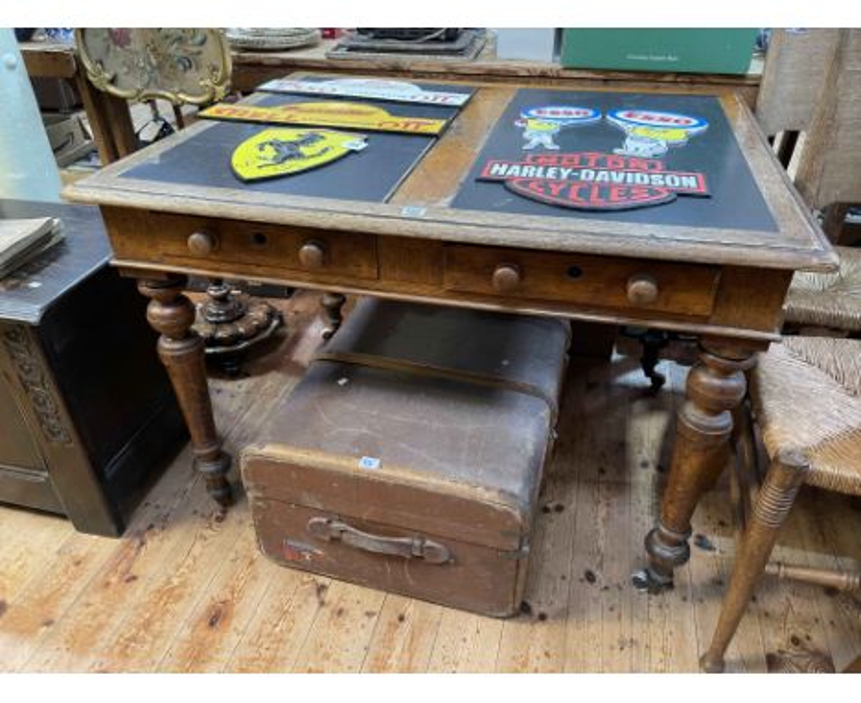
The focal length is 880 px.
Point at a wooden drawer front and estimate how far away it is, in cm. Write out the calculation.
Pixel: (584, 278)
Edges: (444, 267), (712, 293)
Size in the image = √((712 - 444)² + (293 - 267)²) = 269 px
Physical size ≈ 44.0 cm
Depth = focal length · physical size / size in the image = 880 · 44.0 / 269 = 143.9 cm
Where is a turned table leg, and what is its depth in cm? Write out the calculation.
Pixel: (696, 453)
Edges: (654, 589), (729, 346)
Size in the image = √((729 - 654)² + (589 - 346)²) = 254 px
Physical size ≈ 44.9 cm
Depth = focal length · physical size / size in the image = 880 · 44.9 / 254 = 155.6 cm
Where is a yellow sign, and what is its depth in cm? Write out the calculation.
Pixel: (326, 116)
Edges: (203, 111), (444, 124)
Size in the image = √((444 - 203)² + (124 - 111)²) = 241 px
Physical size ≈ 50.5 cm
Depth = focal length · physical size / size in the image = 880 · 50.5 / 241 = 184.4 cm
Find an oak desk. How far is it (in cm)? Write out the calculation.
Pixel: (479, 265)
Edges: (70, 194), (832, 265)
Size in the image = √((832 - 70)² + (265 - 194)²) = 765 px
Physical size ≈ 129.1 cm
Depth = focal length · physical size / size in the image = 880 · 129.1 / 765 = 148.5 cm
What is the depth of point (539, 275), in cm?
145.6
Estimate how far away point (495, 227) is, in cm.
140.4
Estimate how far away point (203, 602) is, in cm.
184.5
